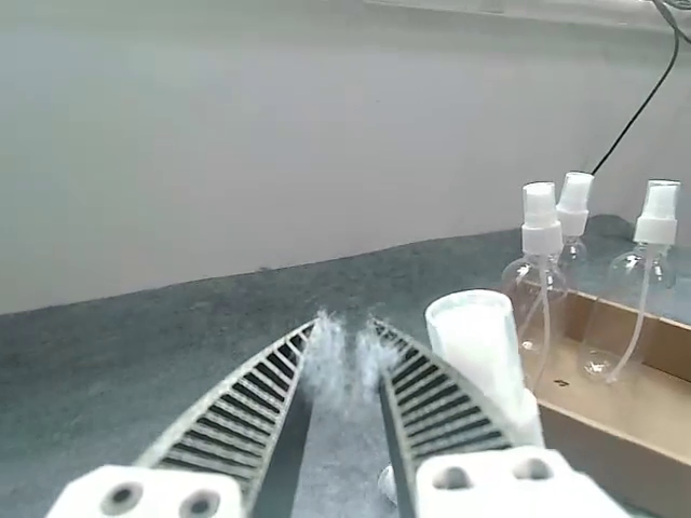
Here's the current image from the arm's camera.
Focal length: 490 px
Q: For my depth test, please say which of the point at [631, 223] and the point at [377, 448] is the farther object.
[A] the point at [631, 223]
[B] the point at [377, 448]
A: A
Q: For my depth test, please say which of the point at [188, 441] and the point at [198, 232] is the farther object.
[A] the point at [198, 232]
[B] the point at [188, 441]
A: A
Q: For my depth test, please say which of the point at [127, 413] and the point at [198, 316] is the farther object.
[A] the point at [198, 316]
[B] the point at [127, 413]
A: A
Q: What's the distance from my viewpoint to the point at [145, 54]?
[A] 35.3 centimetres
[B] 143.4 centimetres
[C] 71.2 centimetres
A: A
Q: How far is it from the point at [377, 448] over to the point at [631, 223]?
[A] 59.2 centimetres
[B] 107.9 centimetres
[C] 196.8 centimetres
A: A
